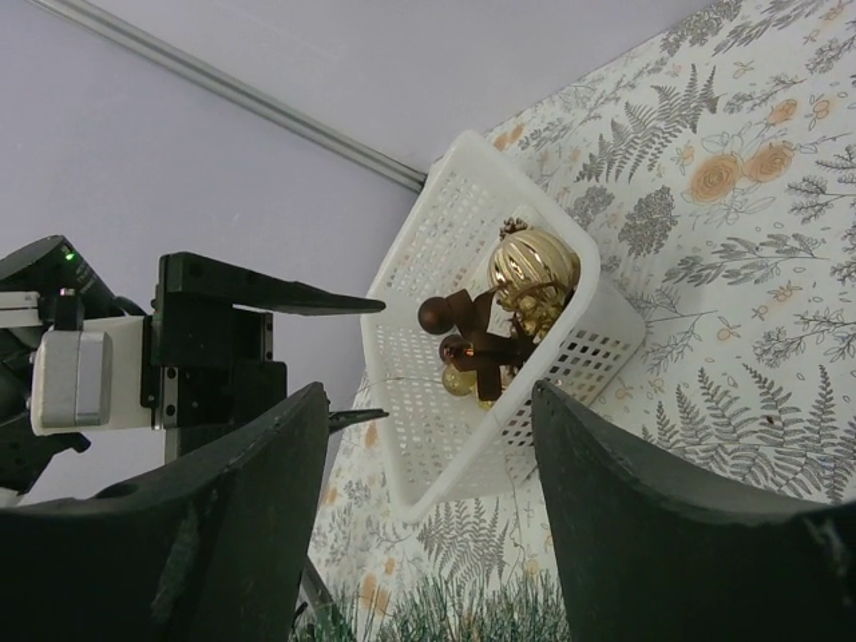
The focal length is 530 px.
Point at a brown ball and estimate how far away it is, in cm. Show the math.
Location: (435, 313)
Edges: (436, 297), (436, 333)
Size in the image = 333 - 297 = 36 px
True size: about 4.4 cm
Depth = focal length * true size / size in the image = 530 * 4.4 / 36 = 64.8 cm
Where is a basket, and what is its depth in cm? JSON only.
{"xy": [425, 434], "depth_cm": 50.5}
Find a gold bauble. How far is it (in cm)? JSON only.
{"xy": [459, 384], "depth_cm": 54.7}
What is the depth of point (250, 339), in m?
0.342
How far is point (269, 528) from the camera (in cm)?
9.6
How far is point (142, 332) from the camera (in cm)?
27.8
